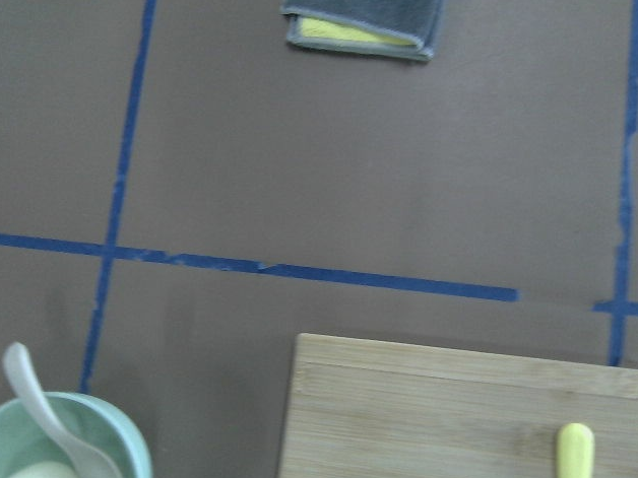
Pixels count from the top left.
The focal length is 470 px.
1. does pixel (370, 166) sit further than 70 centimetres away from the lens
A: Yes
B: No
B
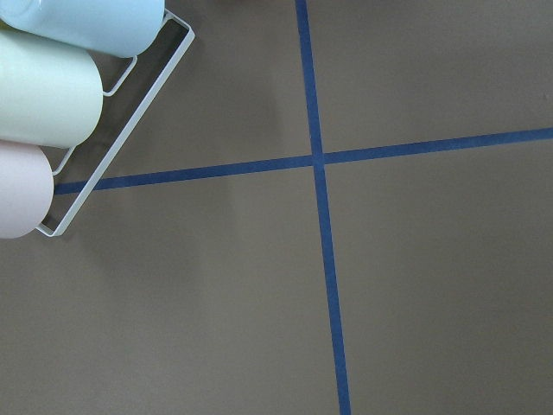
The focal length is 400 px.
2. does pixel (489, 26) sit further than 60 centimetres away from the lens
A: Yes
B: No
B
